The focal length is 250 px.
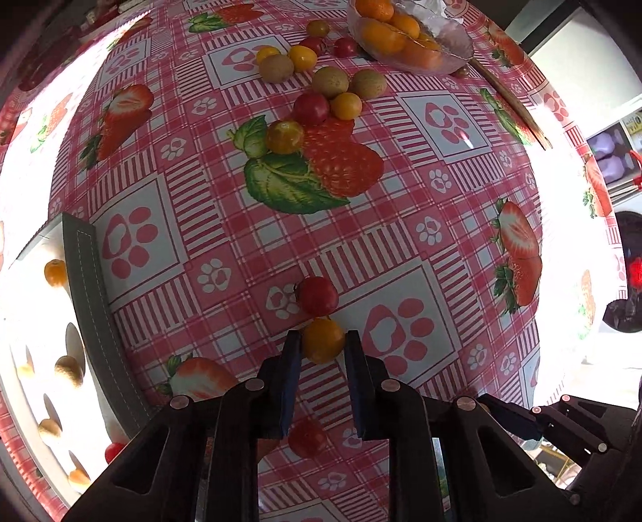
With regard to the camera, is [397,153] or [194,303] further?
[397,153]

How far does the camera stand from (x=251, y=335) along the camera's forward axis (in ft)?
0.41

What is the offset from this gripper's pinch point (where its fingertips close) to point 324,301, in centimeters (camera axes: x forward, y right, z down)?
(-1.2, 0.1, -2.1)

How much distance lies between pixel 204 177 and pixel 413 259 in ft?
0.45

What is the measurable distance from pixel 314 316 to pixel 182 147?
13.7 cm

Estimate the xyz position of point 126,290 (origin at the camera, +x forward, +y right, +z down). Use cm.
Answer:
(11.6, -12.0, 1.0)

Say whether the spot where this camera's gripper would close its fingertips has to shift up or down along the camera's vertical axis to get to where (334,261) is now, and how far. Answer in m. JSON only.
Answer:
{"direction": "up", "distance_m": 0.042}

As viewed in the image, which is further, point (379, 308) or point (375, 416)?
point (379, 308)

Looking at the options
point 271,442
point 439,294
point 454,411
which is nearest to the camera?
point 454,411

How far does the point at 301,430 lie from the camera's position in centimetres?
12.3

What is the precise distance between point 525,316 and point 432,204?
0.12 meters

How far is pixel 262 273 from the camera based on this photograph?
0.13 m

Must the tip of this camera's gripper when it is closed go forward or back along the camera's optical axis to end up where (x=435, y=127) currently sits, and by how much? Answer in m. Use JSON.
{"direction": "forward", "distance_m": 0.027}

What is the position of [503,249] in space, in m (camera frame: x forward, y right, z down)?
(0.155, 0.139, -0.019)

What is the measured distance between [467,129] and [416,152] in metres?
0.07

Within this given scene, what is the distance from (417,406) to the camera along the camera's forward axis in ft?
0.21

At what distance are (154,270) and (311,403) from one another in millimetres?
119

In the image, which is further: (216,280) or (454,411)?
(216,280)

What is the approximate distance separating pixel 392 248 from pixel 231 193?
99mm

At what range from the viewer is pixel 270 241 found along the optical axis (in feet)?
0.43

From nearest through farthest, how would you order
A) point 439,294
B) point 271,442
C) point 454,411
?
point 454,411, point 271,442, point 439,294

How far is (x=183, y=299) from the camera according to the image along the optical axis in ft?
0.40

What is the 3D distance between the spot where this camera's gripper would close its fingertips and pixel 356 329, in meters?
0.02

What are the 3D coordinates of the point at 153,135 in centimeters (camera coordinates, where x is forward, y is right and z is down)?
(12.6, -12.2, -9.9)

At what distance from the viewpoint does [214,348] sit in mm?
122

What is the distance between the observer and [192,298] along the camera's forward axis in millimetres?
122

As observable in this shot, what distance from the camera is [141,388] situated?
111 millimetres
